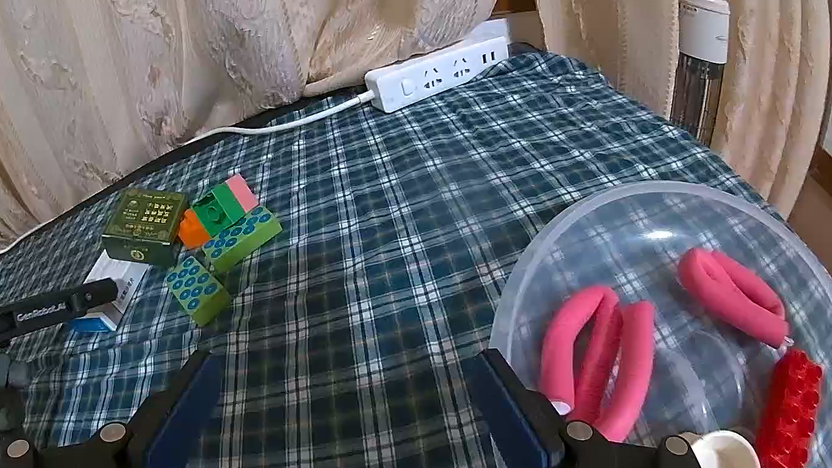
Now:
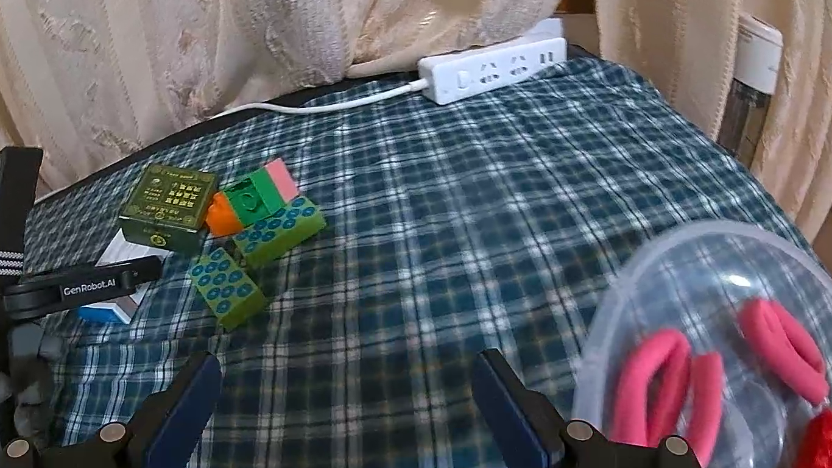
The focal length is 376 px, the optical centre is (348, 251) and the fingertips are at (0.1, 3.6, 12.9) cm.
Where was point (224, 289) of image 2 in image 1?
[193, 290]
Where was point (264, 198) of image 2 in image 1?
[226, 210]
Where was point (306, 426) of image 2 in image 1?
[264, 398]
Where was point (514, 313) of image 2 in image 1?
[445, 286]
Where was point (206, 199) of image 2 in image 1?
[178, 216]
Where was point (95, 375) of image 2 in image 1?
[87, 378]
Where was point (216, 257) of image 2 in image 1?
[187, 264]
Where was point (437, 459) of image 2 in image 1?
[376, 418]
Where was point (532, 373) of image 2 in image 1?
[463, 338]
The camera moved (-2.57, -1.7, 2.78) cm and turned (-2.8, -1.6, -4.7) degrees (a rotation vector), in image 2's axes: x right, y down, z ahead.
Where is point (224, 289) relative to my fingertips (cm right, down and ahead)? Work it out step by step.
In image 1: (193, 290)
Lens distortion: small
With the camera's turn undone = (193, 290) rotated by (2.8, 1.6, 4.7) degrees = (204, 259)
Shift in y = 259 - 289 = -30 px
Pixels from centre = 259 - 251 = 8 px
Depth = (focal length * move down - pixels from centre * move ahead) / shift = (376 * (-1.7) - 8 * 2.78) / (-30) = (-639.2 - 22.24) / (-30) = -661.44 / (-30) = 22.0 cm
Right of the camera: about -7.6 cm
Down from the camera: about 2.3 cm
From the fingertips = (right, down, depth) - fingertips = (-7.6, 2.3, 22.0) - (0.1, 3.6, 12.9) = (-7.7, -1.3, 9.1) cm
Would closing now pinch that exact spot? no
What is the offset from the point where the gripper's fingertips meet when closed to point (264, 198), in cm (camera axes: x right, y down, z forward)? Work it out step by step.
In image 1: (226, 210)
Lens distortion: too large to triangulate
Estimated depth: about 24.8 cm
Right of the camera: about -5.7 cm
Down from the camera: about -3.5 cm
From the fingertips = (right, down, depth) - fingertips = (-5.7, -3.5, 24.8) - (0.1, 3.6, 12.9) = (-5.8, -7.1, 11.9) cm
Would closing now pinch that exact spot? no
